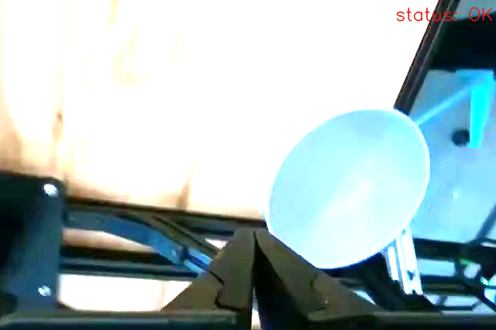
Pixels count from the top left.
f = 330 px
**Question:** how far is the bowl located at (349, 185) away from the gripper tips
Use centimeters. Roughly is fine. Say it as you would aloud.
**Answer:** twenty-three centimetres

